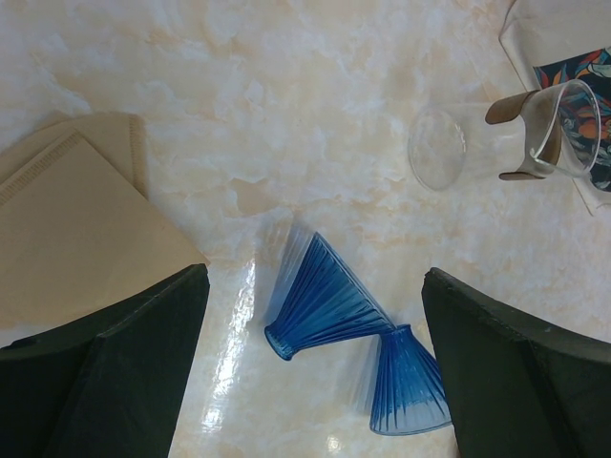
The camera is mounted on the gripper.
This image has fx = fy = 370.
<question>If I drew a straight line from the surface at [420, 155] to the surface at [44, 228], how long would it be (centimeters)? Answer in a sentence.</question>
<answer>My estimate is 32.1 centimeters.</answer>
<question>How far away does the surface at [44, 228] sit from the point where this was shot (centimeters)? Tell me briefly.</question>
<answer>Approximately 21.9 centimeters.</answer>
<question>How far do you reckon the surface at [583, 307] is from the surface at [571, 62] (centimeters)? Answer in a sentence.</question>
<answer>I'd say 38.0 centimeters.</answer>
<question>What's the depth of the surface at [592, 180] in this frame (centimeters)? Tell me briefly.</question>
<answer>52.8 centimeters, roughly.</answer>
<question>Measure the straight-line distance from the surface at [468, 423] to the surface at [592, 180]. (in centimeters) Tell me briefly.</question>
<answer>Best guess: 57.0 centimeters.</answer>
